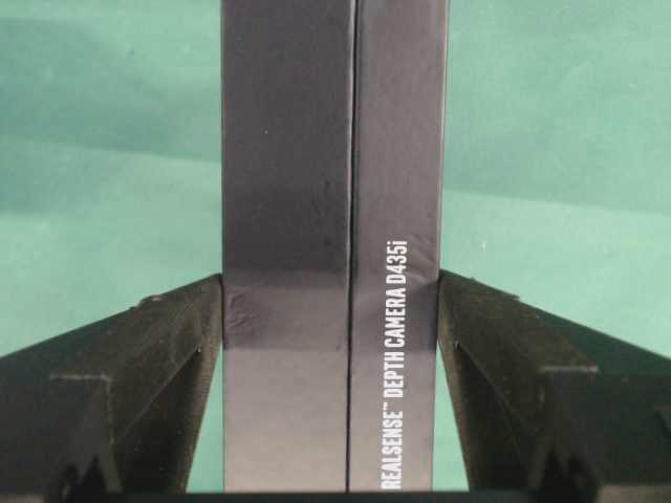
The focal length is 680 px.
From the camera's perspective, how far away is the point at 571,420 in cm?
8.7

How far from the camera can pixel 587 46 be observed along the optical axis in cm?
26.6

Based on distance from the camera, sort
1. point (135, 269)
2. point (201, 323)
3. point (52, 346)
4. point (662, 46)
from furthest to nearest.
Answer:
point (135, 269) > point (662, 46) > point (201, 323) > point (52, 346)

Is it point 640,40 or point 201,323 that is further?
point 640,40

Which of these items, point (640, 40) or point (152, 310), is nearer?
point (152, 310)

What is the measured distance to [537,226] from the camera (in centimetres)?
28.3

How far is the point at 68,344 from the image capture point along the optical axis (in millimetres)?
109

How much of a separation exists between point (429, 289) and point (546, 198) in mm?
145

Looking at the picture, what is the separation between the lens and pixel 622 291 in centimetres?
28.4

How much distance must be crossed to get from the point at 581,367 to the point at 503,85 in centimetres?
20.0

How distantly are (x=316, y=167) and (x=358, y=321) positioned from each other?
3.7 cm

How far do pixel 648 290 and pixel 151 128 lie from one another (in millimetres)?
222

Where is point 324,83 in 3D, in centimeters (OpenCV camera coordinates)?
(-0.1, -3.9, 14.8)

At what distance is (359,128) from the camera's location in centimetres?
15.0

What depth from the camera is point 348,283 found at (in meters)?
0.158

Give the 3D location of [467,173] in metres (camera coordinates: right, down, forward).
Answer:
(0.057, -0.037, 0.283)

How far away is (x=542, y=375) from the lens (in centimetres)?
9.6

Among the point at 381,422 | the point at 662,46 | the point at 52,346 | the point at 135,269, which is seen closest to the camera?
the point at 52,346

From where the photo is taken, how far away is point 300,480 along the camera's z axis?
0.168m

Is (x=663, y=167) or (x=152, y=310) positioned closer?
(x=152, y=310)

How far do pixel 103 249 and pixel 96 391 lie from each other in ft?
0.761

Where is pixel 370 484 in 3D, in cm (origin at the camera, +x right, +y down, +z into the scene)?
(1.0, 5.5, 16.8)

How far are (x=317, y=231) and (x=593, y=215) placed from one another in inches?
6.57
